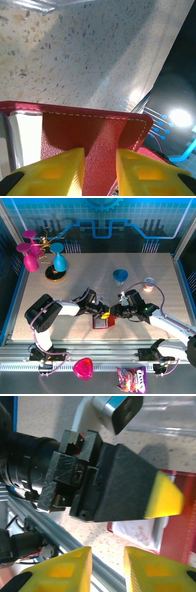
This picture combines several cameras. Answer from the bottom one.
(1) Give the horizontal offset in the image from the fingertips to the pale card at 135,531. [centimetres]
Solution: 3.8 cm right
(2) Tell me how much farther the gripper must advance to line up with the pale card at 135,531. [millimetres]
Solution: 98 mm
